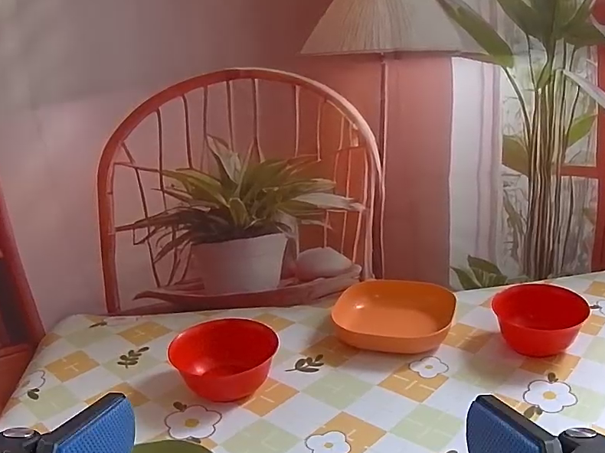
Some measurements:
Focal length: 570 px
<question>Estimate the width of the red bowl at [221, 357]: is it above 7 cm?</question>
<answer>yes</answer>
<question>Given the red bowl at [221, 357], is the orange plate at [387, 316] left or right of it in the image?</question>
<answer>right</answer>
